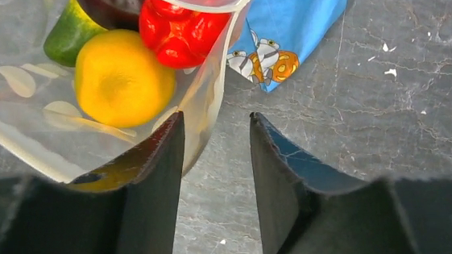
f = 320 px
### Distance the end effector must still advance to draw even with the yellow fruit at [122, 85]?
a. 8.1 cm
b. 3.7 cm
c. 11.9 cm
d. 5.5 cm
d.

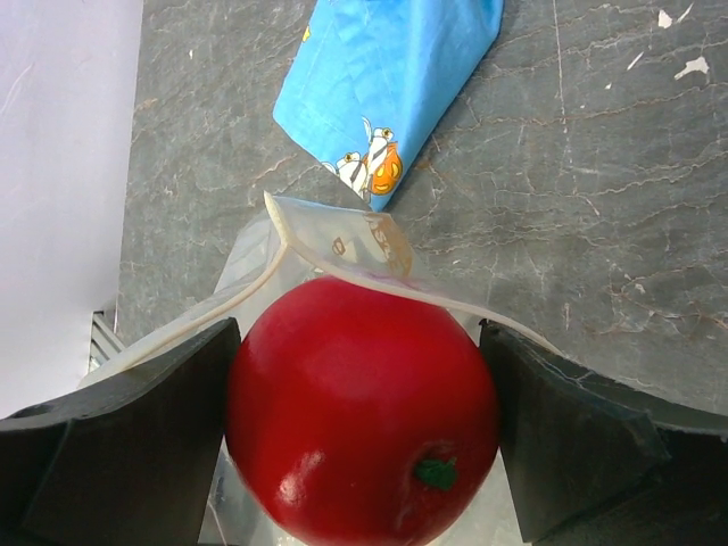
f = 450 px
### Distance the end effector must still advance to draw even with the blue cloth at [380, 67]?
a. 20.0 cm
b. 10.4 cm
a.

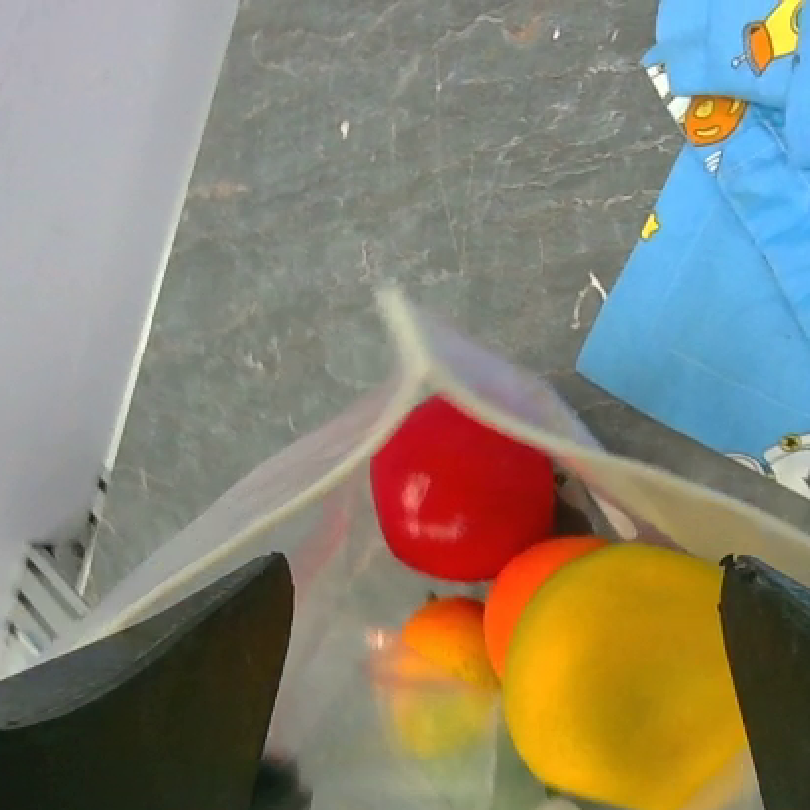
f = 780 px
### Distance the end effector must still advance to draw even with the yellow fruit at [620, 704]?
0.5 cm

